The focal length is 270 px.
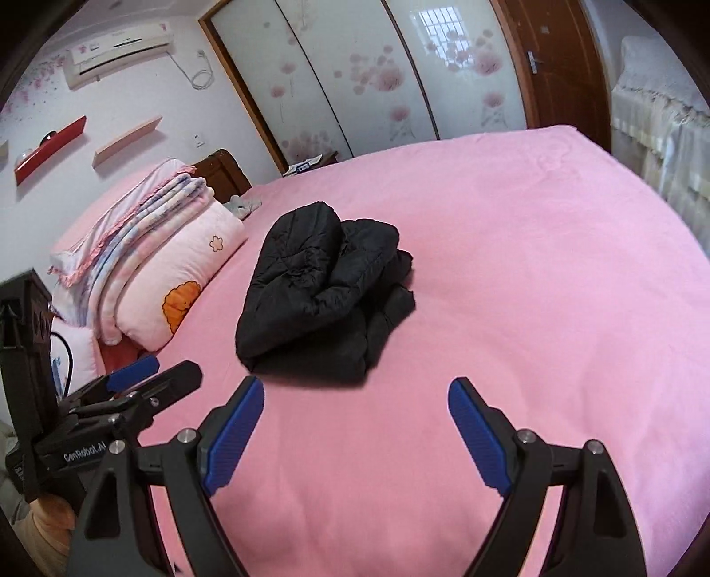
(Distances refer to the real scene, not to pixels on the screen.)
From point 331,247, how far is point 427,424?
0.286 m

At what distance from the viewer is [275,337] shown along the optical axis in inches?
15.08

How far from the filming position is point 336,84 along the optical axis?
61.56 inches

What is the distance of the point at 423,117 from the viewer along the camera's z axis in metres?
1.606

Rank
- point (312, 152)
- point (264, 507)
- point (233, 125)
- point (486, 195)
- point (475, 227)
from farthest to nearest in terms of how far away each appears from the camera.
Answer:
point (312, 152), point (233, 125), point (486, 195), point (475, 227), point (264, 507)

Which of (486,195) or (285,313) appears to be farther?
(486,195)

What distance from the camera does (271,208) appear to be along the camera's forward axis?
1.269 metres

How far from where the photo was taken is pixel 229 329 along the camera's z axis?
0.649m

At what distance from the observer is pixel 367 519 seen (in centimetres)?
25.6

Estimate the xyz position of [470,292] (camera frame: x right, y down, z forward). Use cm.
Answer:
(19.4, -2.3, 43.8)

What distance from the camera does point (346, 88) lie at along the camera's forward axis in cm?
157.2

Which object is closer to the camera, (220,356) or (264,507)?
(264,507)

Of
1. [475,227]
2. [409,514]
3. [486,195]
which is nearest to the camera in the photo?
[409,514]

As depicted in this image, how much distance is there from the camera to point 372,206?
2.737ft

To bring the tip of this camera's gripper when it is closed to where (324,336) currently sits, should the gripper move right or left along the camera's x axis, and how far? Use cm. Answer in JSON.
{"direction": "left", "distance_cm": 4.7}

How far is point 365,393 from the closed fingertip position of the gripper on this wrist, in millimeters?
272

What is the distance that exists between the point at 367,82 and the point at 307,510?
2.258 metres

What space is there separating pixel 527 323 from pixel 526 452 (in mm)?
345

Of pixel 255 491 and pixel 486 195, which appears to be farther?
pixel 486 195

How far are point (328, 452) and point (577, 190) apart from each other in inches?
32.43

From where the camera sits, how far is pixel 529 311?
14.27 inches

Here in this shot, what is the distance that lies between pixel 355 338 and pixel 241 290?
0.525m

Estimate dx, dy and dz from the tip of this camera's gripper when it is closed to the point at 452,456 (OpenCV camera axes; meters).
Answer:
(0.113, 0.142, 0.147)

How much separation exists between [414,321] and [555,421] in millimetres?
272

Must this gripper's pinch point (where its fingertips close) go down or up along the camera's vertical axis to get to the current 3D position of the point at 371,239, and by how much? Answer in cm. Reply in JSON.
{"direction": "up", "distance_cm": 14.0}

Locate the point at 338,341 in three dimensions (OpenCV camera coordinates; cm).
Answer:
(-2.6, 4.9, 38.0)

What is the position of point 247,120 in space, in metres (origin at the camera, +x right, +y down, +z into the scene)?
(-0.954, -1.618, 1.839)
